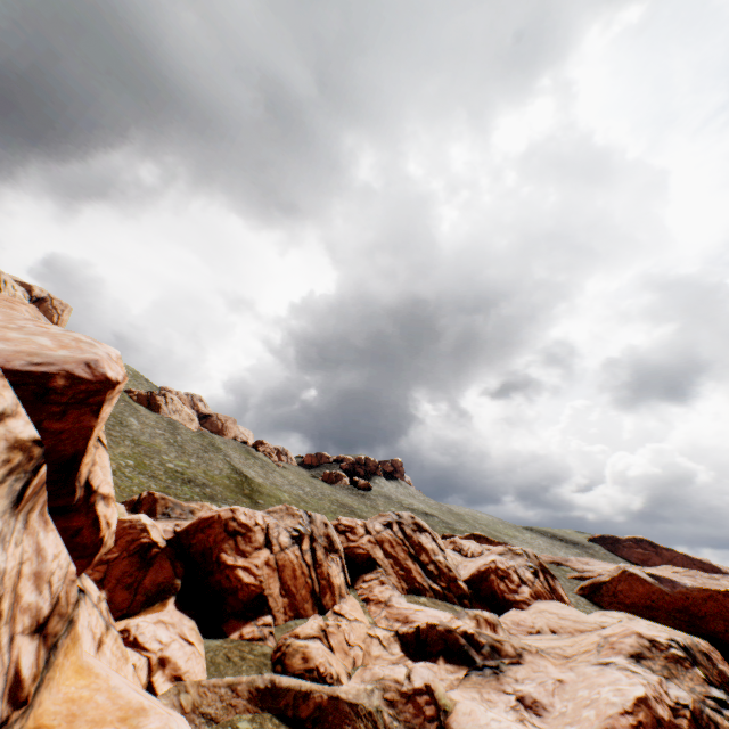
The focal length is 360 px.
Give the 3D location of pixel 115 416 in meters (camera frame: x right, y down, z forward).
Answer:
(-43.10, 8.98, 63.12)

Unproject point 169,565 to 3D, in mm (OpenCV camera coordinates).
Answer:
(-12946, 13324, 24156)

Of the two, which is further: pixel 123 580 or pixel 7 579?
pixel 123 580

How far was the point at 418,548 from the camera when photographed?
41188 mm

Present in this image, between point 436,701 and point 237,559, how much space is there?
1503cm

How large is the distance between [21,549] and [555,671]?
28.3 meters

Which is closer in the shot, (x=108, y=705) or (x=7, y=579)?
(x=7, y=579)

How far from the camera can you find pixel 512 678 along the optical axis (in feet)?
73.8

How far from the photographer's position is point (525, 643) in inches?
1017

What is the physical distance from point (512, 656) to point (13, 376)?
3110 cm

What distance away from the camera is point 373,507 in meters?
74.8

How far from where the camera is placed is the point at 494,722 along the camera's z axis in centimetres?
1747

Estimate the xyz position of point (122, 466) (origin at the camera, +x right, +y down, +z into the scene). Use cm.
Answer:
(-3148, 1326, 4741)

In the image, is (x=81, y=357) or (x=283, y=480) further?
(x=283, y=480)

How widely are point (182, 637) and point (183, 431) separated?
61.7 m

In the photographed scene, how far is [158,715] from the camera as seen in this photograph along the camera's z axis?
8.38 meters

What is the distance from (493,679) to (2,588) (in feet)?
85.5

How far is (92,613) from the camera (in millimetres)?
14086

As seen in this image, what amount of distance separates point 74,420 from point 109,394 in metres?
1.21

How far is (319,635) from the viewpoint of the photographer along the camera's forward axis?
23.1 meters

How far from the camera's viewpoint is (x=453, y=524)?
77188 millimetres

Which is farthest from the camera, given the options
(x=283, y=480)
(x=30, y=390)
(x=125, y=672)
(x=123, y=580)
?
(x=283, y=480)

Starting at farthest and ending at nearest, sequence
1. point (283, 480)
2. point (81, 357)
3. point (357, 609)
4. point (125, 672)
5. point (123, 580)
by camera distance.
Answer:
point (283, 480) > point (357, 609) > point (123, 580) > point (125, 672) > point (81, 357)
